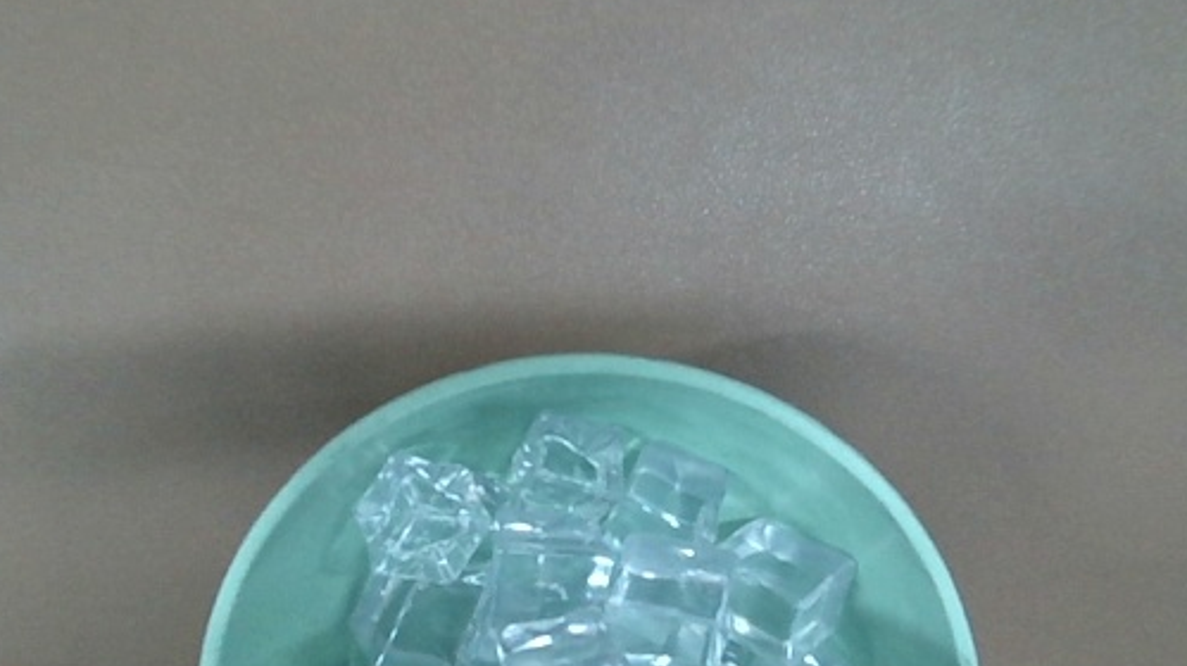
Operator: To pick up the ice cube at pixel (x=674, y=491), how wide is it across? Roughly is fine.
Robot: 19 millimeters
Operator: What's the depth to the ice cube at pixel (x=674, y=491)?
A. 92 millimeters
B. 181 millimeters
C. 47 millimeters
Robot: B
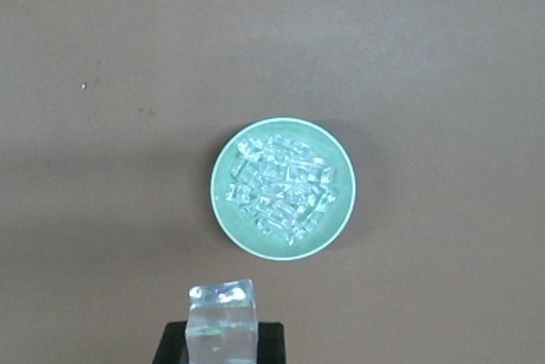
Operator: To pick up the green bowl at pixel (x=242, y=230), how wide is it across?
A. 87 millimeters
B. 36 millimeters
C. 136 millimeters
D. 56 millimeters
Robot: C
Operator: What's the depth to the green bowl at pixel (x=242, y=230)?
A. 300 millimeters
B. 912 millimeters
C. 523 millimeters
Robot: C
